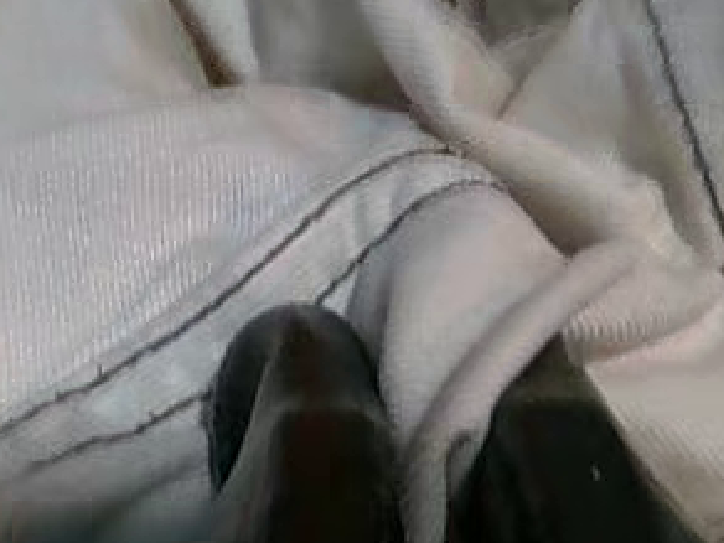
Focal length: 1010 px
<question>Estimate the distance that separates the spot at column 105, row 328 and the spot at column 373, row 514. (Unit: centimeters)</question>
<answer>4.4 cm</answer>
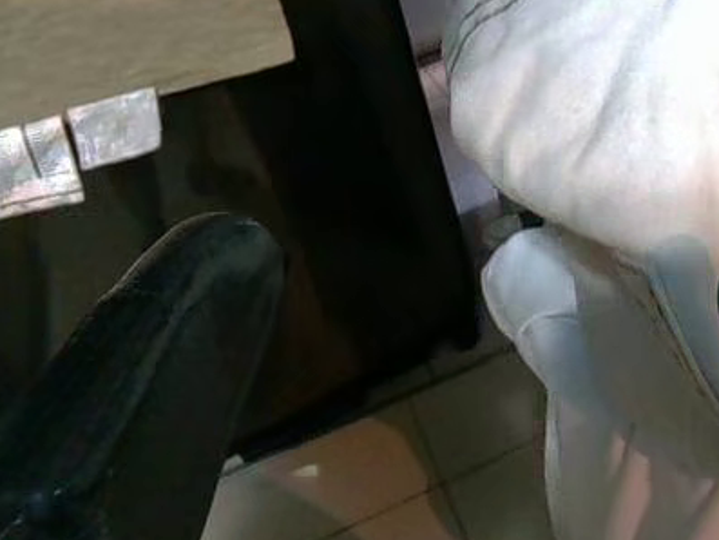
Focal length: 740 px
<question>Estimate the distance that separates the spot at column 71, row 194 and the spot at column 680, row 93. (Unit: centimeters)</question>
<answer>56.2 cm</answer>
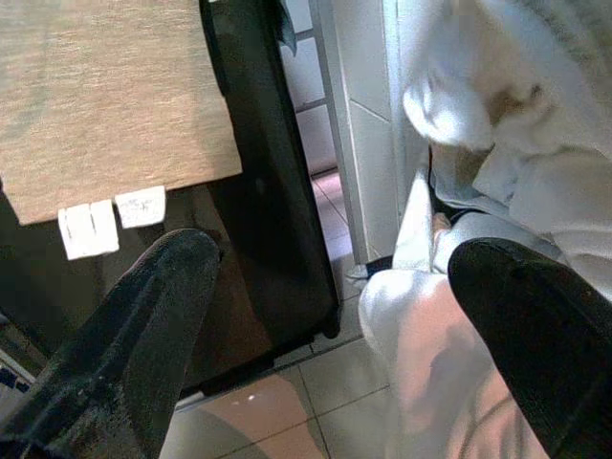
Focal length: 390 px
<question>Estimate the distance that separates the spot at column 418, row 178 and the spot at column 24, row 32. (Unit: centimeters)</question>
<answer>46.8 cm</answer>
